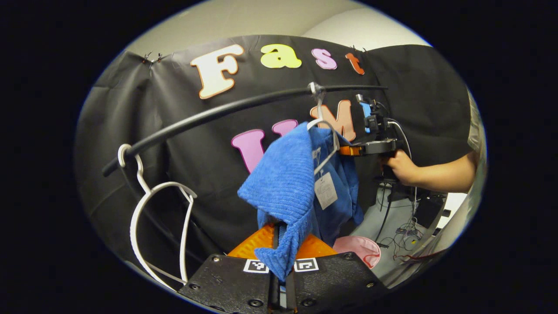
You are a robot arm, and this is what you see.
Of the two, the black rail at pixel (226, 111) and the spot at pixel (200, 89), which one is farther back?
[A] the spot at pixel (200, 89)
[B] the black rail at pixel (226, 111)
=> A
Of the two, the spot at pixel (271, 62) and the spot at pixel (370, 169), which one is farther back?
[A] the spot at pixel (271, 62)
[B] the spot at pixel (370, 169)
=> B
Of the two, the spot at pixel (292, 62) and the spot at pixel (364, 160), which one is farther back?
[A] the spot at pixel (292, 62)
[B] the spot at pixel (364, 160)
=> B
